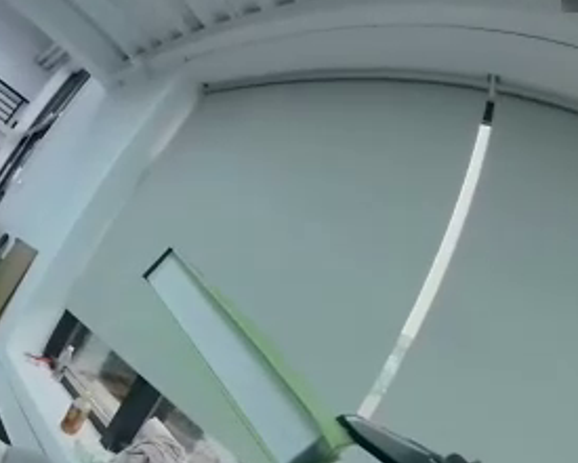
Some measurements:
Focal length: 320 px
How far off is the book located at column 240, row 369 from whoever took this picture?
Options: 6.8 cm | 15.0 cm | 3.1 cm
15.0 cm
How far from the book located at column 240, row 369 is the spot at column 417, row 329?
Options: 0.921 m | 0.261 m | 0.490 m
0.921 m
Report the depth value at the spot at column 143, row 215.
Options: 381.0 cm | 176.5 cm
176.5 cm
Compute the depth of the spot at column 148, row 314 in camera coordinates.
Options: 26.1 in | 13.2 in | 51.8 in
51.8 in
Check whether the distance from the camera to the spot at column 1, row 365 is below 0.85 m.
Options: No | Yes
No
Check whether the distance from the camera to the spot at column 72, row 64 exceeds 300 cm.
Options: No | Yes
Yes
